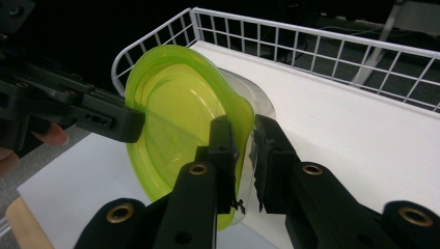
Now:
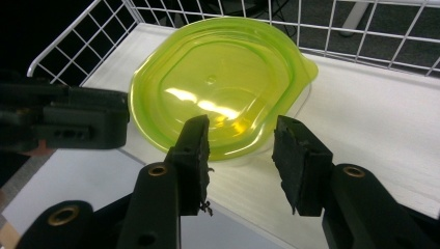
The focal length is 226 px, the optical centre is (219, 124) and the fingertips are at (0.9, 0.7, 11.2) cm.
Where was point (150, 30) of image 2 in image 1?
[208, 47]
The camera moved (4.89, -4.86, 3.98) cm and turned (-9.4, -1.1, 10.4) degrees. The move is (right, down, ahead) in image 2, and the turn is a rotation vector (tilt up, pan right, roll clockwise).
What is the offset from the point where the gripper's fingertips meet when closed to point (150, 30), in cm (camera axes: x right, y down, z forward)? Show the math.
Same point in image 1: (208, 47)
Lens distortion: small
Without the rotation = (208, 47) rotated by (9.4, 1.1, -10.4) degrees = (193, 6)
Shift in x = 193 - 150 = 43 px
Pixels from centre = 193 - 219 = -26 px
Depth = (focal length * move right - pixels from centre * move ahead) / shift = (226 * 4.89 - (-26) * 3.98) / 43 = (1105.14 - (-103.48)) / 43 = 1208.62 / 43 = 28.1 cm
Right of the camera = (x - centre x) * depth / focal length = (150 - 219) * 28.1 / 226 = -8.6 cm
Down from the camera = (y - centre y) * depth / focal length = (30 - 124) * 28.1 / 226 = -11.7 cm
From the fingertips = (right, down, depth) - fingertips = (-8.6, -11.7, 28.1) - (0.9, 0.7, 11.2) = (-9.5, -12.4, 16.9) cm
If I closed now, would that point be between the fingertips? no
